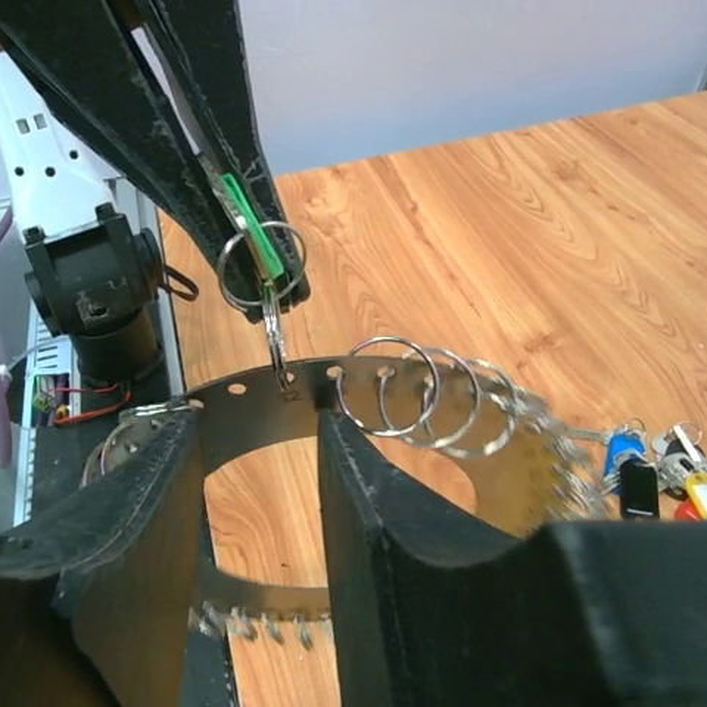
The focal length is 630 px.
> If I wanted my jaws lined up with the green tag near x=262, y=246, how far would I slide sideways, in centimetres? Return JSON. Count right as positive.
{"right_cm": 0.6}
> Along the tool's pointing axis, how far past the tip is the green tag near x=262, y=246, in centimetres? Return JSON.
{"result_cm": 1.4}
